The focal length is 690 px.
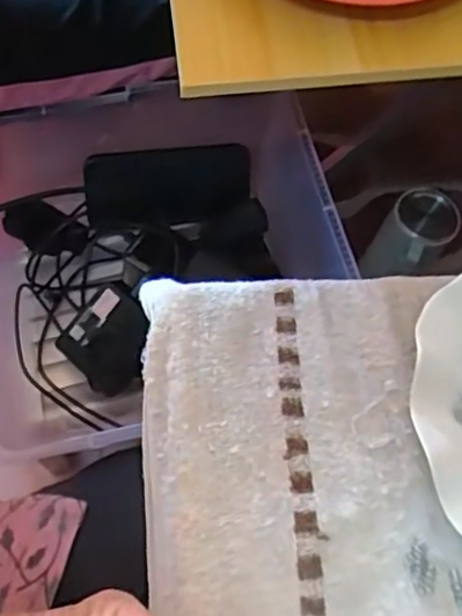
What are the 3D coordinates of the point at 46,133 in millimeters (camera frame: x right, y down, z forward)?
(-168, -159, 605)

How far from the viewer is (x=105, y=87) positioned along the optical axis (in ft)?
1.93

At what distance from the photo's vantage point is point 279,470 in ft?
1.16

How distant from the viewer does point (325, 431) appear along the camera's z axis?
1.186ft

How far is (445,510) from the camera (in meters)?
0.34

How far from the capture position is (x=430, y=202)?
71.0 cm

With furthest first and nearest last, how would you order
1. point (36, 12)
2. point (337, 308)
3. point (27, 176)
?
1. point (27, 176)
2. point (36, 12)
3. point (337, 308)

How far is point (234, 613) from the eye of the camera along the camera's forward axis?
33.2 centimetres

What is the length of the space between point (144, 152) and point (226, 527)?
415mm

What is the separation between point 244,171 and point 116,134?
5.30 inches

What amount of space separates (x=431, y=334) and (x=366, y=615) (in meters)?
0.13

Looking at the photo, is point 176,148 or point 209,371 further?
point 176,148

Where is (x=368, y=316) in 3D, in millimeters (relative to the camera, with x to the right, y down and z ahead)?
(73, 3, 383)

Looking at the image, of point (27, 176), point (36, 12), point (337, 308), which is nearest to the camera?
point (337, 308)

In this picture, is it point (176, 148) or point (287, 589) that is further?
point (176, 148)

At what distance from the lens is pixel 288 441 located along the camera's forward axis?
1.175 ft

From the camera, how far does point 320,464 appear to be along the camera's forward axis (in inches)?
14.03

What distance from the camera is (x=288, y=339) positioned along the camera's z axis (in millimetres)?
377

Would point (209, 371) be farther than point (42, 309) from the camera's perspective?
No

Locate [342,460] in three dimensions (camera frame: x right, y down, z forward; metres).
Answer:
(0.053, 0.072, 0.358)

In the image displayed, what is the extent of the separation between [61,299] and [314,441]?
1.238 feet

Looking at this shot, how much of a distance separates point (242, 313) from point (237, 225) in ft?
1.06

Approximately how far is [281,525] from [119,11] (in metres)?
0.44
